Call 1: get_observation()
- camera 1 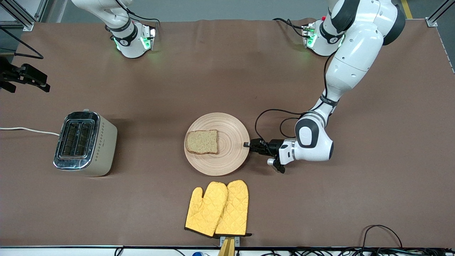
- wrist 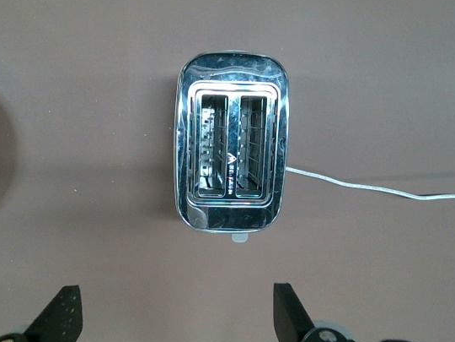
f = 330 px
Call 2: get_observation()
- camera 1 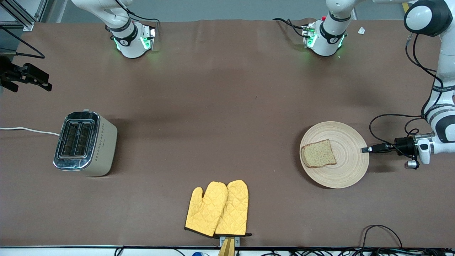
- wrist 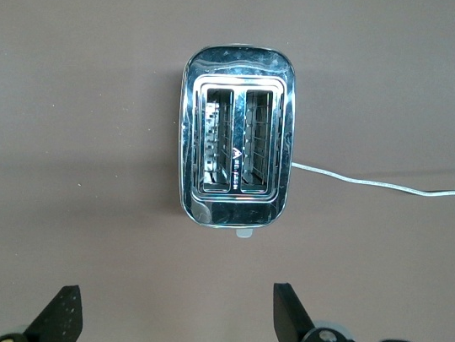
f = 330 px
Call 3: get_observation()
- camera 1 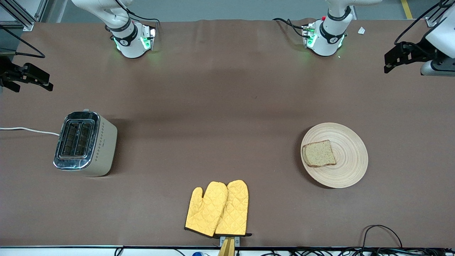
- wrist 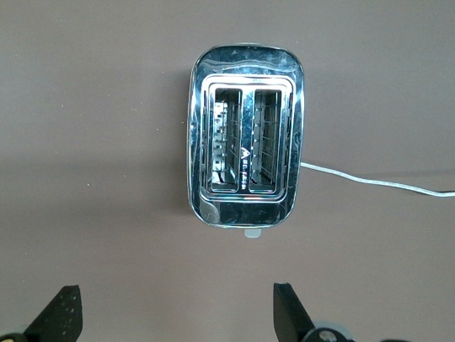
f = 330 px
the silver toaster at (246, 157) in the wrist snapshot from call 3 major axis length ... 25 centimetres
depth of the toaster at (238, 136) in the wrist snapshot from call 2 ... 44 centimetres
